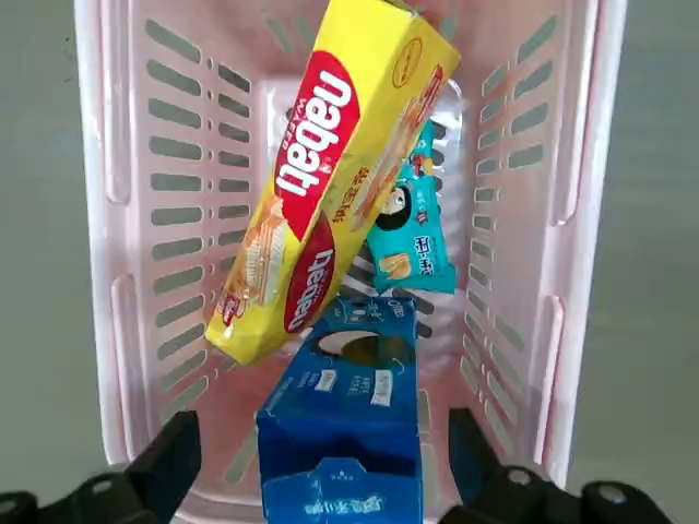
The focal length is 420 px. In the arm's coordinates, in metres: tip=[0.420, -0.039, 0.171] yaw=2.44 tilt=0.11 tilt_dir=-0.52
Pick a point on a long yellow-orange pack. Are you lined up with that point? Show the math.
Long yellow-orange pack: pixel (379, 66)
Going straight down, the gripper lands at: (327, 411)
Gap right in the image ~ 0.018 m
Gap up in the image ~ 0.132 m
Image right, in the arm's axes = (cos(yaw), sin(yaw)) = (cos(2.44), sin(2.44)) = (-0.764, 0.645)
Image up, in the arm's axes = (-sin(yaw), cos(yaw)) = (-0.645, -0.764)
Move = gap right * image right + gap up * image up = 0.018 * (-0.764, 0.645) + 0.132 * (-0.645, -0.764) = (-0.099, -0.089) m
Goal = tip + move = (0.420, -0.039) + (-0.099, -0.089) = (0.321, -0.128) m
Length of the move = sqrt((-0.099)**2 + (-0.089)**2) = 0.133 m
Lined up (within 0.02 m)? 0.133 >= 0.02, so no
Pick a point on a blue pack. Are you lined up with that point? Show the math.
Blue pack: pixel (339, 433)
Going straight down, the gripper lands at: (327, 411)
Gap right in the image ~ 0.005 m
Gap up in the image ~ -0.003 m
Image right, in the arm's axes = (cos(yaw), sin(yaw)) = (cos(2.44), sin(2.44)) = (-0.764, 0.645)
Image up, in the arm's axes = (-sin(yaw), cos(yaw)) = (-0.645, -0.764)
Move = gap right * image right + gap up * image up = 0.005 * (-0.764, 0.645) + (-0.003) * (-0.645, -0.764) = (-0.002, 0.006) m
Goal = tip + move = (0.420, -0.039) + (-0.002, 0.006) = (0.418, -0.033) m
Length of the move = sqrt((-0.002)**2 + 0.006**2) = 0.006 m
Lined up (within 0.02 m)? 0.006 < 0.02, so yes
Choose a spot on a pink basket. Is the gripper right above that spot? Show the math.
Pink basket: pixel (188, 82)
Going straight down, the gripper lands at: (327, 411)
Gap right in the image ~ -0.082 m
Gap up in the image ~ 0.139 m
Image right, in the arm's axes = (cos(yaw), sin(yaw)) = (cos(2.44), sin(2.44)) = (-0.764, 0.645)
Image up, in the arm's axes = (-sin(yaw), cos(yaw)) = (-0.645, -0.764)
Move = gap right * image right + gap up * image up = -0.082 * (-0.764, 0.645) + 0.139 * (-0.645, -0.764) = (-0.027, -0.159) m
Goal = tip + move = (0.420, -0.039) + (-0.027, -0.159) = (0.393, -0.198) m
Length of the move = sqrt((-0.027)**2 + (-0.159)**2) = 0.161 m
Lined up (within 0.02 m)? 0.161 >= 0.02, so no
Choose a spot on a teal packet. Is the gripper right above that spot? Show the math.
Teal packet: pixel (406, 235)
Going straight down, the gripper lands at: (327, 411)
Gap right in the image ~ 0.031 m
Gap up in the image ~ 0.056 m
Image right, in the arm's axes = (cos(yaw), sin(yaw)) = (cos(2.44), sin(2.44)) = (-0.764, 0.645)
Image up, in the arm's axes = (-sin(yaw), cos(yaw)) = (-0.645, -0.764)
Move = gap right * image right + gap up * image up = 0.031 * (-0.764, 0.645) + 0.056 * (-0.645, -0.764) = (-0.060, -0.023) m
Goal = tip + move = (0.420, -0.039) + (-0.060, -0.023) = (0.360, -0.062) m
Length of the move = sqrt((-0.060)**2 + (-0.023)**2) = 0.064 m
Lined up (within 0.02 m)? 0.064 >= 0.02, so no
